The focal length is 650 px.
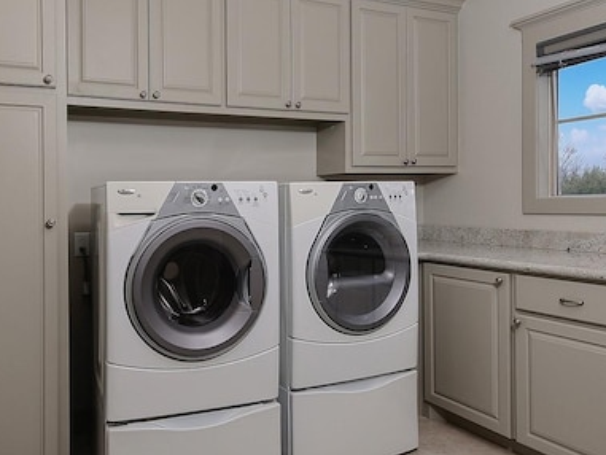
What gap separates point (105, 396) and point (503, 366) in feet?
5.31

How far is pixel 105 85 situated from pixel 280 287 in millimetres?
1173

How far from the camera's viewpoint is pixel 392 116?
11.6ft

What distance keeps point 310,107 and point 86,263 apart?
1.34 meters

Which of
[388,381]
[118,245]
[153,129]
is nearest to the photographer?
[118,245]

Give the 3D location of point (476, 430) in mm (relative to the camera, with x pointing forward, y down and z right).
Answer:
(3072, 963, 825)

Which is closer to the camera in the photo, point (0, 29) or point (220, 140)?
point (0, 29)

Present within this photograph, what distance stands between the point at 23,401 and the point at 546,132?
2.68 meters

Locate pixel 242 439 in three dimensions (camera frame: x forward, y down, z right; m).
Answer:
(2.47, 0.79, -0.22)

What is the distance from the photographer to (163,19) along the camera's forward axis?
2.97 meters

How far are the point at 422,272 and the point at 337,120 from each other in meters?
0.92

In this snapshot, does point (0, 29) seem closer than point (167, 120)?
Yes

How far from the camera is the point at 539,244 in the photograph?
10.6 feet

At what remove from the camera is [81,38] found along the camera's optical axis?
111 inches

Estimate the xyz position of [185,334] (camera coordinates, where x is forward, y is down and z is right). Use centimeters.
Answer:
(239, 38, -42)

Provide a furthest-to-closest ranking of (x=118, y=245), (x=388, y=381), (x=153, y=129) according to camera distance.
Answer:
(x=153, y=129)
(x=388, y=381)
(x=118, y=245)

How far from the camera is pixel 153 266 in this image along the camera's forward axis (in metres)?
2.33

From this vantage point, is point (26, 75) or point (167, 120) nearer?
point (26, 75)

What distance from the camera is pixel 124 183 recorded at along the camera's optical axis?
232cm

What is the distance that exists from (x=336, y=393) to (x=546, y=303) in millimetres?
928

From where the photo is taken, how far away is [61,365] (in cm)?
255

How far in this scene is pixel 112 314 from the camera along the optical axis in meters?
2.30

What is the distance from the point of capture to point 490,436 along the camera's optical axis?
117 inches
